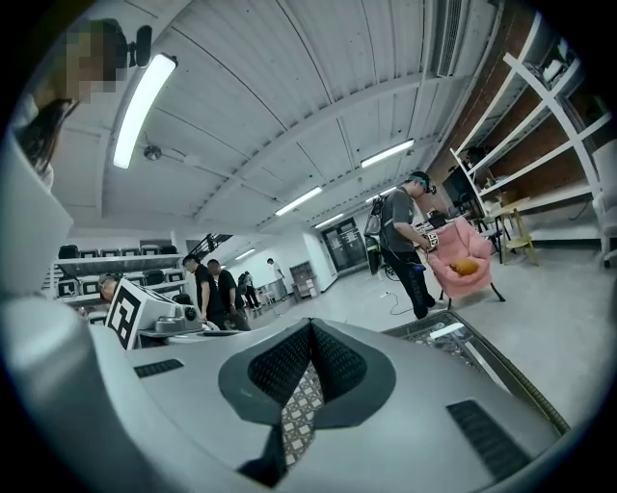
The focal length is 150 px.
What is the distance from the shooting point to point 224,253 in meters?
5.208

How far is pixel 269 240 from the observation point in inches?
206.58

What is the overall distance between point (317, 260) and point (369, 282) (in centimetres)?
192.4

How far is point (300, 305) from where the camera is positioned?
4.304 meters

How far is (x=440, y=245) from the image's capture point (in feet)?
4.599

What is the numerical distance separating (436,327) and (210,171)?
296.8 cm

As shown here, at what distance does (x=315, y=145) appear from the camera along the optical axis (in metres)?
2.329

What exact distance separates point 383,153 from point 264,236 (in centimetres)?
413.4

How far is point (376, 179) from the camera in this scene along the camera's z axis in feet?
14.244

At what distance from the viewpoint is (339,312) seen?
271.0cm

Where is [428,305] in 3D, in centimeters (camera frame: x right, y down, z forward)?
(118.9, 59.7, 115.7)

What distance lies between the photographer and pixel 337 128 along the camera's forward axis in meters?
2.050

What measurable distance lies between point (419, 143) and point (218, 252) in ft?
24.918

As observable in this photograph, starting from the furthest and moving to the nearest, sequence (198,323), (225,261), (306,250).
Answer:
(225,261) → (306,250) → (198,323)

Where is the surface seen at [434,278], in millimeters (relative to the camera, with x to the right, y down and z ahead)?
(2320, 607, 2189)

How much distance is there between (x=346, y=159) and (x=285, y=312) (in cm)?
439.2

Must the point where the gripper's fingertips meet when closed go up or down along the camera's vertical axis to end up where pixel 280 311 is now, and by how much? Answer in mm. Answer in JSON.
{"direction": "down", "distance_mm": 1906}

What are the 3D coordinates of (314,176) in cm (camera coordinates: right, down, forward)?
(12.0, -164.9, 324.3)

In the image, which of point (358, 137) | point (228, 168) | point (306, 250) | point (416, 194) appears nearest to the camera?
point (416, 194)

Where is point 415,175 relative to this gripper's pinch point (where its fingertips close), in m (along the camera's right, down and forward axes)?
(0.992, -0.708, 0.988)

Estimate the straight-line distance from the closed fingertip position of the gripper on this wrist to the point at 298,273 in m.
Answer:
5.054

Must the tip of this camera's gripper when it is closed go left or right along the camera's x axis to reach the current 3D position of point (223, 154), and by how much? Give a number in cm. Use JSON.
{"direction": "left", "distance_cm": 128.4}

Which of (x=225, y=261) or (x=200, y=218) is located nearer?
(x=200, y=218)

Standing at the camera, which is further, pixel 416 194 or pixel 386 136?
pixel 386 136

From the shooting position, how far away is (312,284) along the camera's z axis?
16.011ft

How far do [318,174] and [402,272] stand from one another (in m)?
2.883

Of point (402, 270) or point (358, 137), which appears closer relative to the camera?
point (402, 270)
